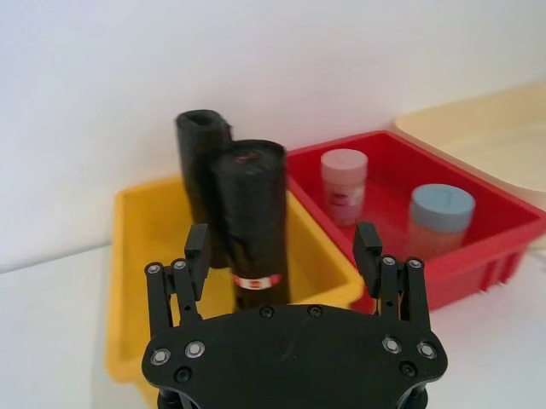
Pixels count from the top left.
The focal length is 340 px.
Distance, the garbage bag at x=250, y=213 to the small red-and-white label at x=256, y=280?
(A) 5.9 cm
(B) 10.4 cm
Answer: (A) 5.9 cm
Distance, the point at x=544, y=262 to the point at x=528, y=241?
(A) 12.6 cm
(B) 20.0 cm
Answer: (A) 12.6 cm
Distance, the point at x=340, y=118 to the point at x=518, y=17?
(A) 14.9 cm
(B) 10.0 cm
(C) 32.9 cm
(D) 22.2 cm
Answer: (C) 32.9 cm
